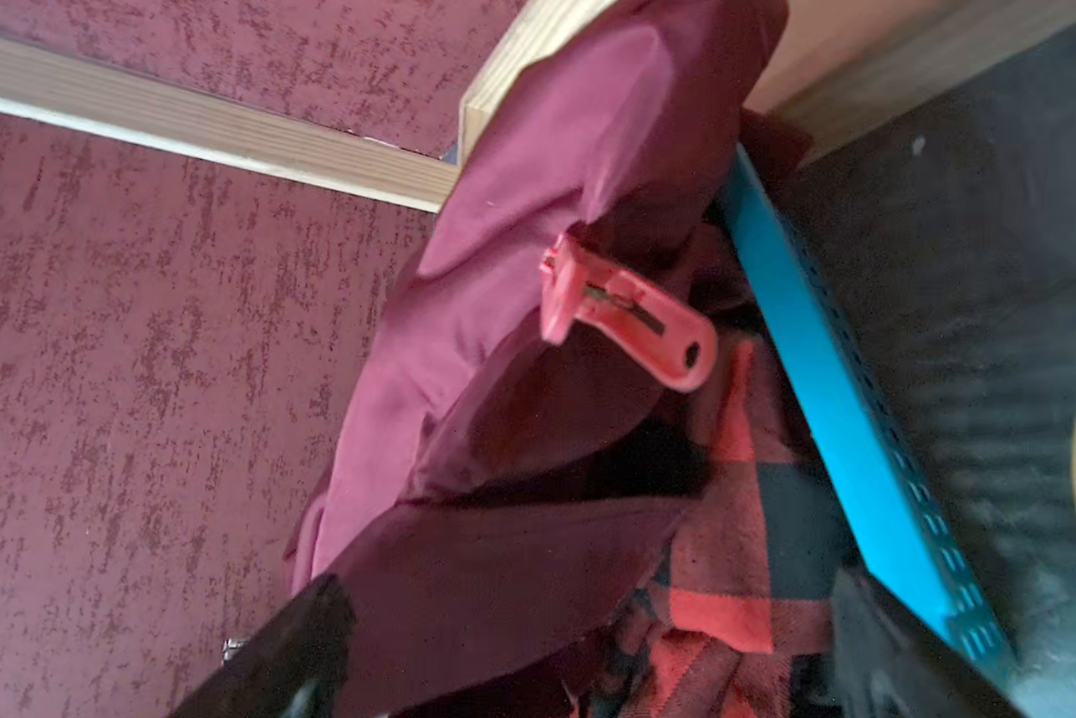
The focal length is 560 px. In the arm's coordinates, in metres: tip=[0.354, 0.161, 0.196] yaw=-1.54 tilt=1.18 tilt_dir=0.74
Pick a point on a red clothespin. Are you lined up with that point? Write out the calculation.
Red clothespin: pixel (625, 316)
Spot straight below the gripper: (1054, 551)
Offset right in the picture ≈ -0.012 m
Offset up in the picture ≈ 0.052 m
Picture right, in the arm's axes = (cos(yaw), sin(yaw)) = (cos(-1.54), sin(-1.54)) = (0.031, -1.000)
Picture up, in the arm's axes = (-sin(yaw), cos(yaw)) = (1.000, 0.031)
Move = offset right · picture right + offset up · picture up = -0.012 · (0.031, -1.000) + 0.052 · (1.000, 0.031) = (0.052, 0.014) m
New position = tip + move = (0.354, 0.161) + (0.052, 0.014) = (0.406, 0.175) m
Distance to move = √(0.052² + 0.014²) = 0.054 m
Lined up (within 0.02 m)? 0.054 ≥ 0.02, so no
